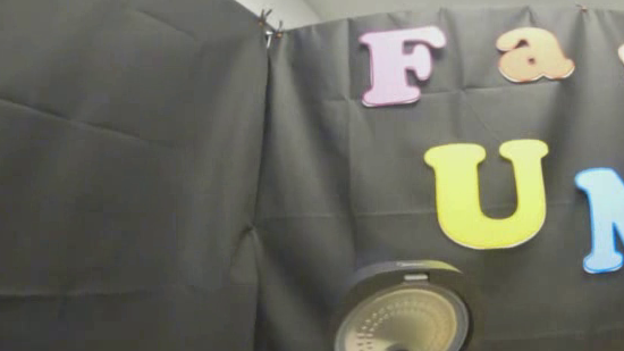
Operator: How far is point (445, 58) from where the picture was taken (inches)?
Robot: 44.3
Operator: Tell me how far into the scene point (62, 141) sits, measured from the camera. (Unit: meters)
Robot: 0.659
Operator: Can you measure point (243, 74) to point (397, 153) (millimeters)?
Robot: 648
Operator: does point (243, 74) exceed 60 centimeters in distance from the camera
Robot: yep
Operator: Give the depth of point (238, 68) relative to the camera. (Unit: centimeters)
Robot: 125.6
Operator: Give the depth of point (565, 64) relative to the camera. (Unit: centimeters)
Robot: 92.7
